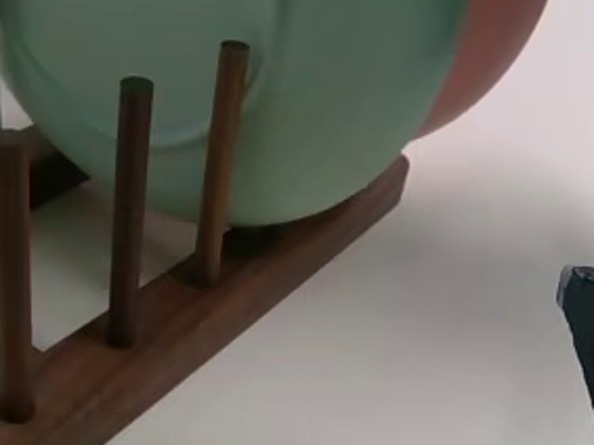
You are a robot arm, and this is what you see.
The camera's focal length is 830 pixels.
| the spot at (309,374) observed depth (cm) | 25.0 |
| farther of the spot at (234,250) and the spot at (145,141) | spot at (234,250) |
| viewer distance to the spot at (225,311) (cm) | 24.7 |
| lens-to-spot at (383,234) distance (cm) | 32.1 |
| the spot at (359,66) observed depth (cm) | 22.2 |
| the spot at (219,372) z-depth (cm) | 24.3 |
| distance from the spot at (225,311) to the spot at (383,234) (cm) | 9.4 |
